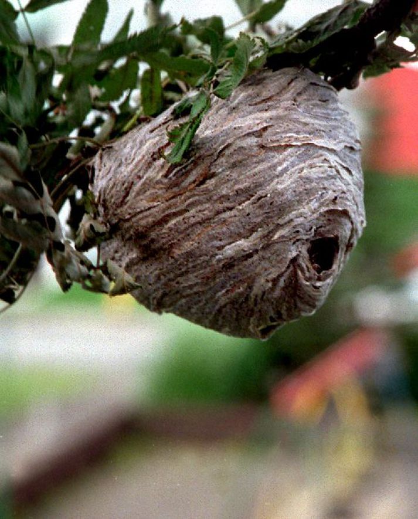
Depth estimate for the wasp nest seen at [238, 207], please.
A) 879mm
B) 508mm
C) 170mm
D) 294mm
A)
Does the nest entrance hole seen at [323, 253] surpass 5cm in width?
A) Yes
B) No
B)
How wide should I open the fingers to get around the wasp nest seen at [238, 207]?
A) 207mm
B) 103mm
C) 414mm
A)
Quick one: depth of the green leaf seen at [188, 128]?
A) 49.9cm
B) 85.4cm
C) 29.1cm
B)
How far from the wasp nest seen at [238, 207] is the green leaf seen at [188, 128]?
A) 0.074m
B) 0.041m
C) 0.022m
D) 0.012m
A)
